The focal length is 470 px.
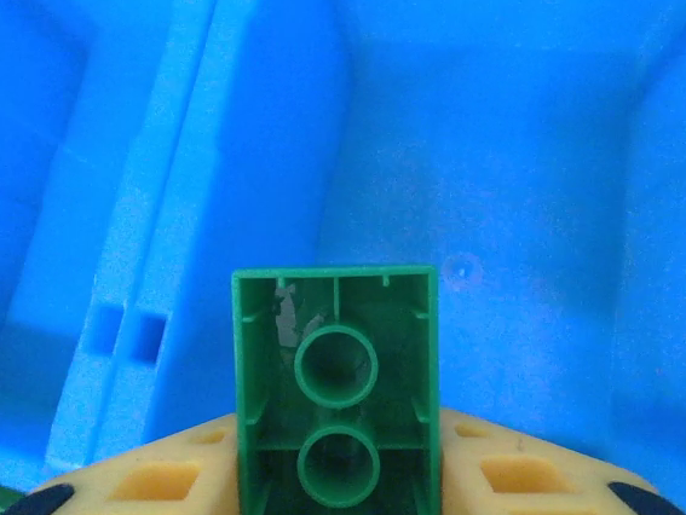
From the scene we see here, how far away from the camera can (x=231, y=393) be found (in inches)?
5.25

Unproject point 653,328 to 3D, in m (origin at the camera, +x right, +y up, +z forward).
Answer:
(0.113, -0.026, 0.171)

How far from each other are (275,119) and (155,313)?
0.070m

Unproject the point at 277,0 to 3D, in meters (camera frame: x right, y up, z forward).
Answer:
(-0.018, 0.072, 0.131)

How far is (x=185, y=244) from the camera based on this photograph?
0.106 metres

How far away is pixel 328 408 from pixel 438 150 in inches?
6.48

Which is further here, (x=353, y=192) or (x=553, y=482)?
(x=353, y=192)

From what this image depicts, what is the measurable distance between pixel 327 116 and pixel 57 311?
6.35 inches

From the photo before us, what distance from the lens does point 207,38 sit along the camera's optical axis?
11.7cm

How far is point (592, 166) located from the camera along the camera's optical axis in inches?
8.02

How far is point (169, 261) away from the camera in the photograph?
0.345 feet

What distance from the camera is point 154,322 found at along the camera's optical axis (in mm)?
104

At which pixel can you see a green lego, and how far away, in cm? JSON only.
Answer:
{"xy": [336, 376], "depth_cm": 8.5}

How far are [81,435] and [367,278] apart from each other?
0.231ft

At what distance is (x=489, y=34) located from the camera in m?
0.219

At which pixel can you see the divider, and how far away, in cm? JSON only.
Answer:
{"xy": [177, 243], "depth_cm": 10.6}

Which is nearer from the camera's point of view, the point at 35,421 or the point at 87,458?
the point at 87,458

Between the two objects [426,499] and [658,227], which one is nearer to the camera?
[426,499]

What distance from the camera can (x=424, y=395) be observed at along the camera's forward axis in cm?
7.6
